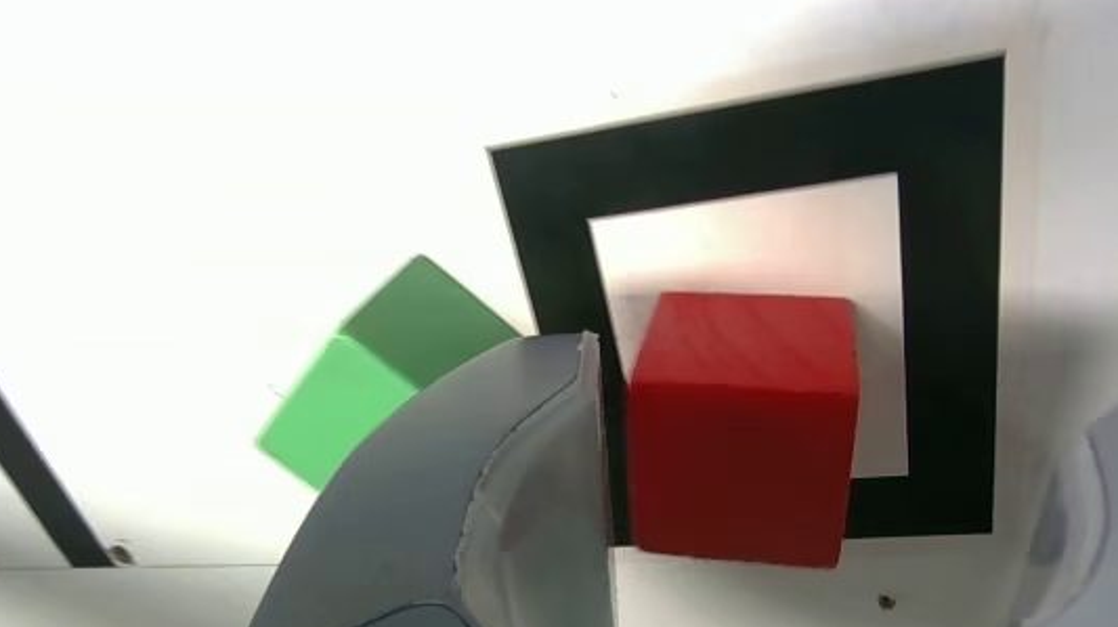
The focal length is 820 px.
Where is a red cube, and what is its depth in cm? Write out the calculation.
Location: (741, 428)
Endpoints: (628, 424), (855, 433)
Apparent size = sqrt((855 - 628)**2 + (433 - 424)**2) = 227 px
Actual size ~ 3.9 cm
Depth = focal length * actual size / apparent size = 820 * 3.9 / 227 = 14.1 cm
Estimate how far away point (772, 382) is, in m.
0.142
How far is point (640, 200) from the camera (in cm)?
16.8
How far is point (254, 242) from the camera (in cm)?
19.3
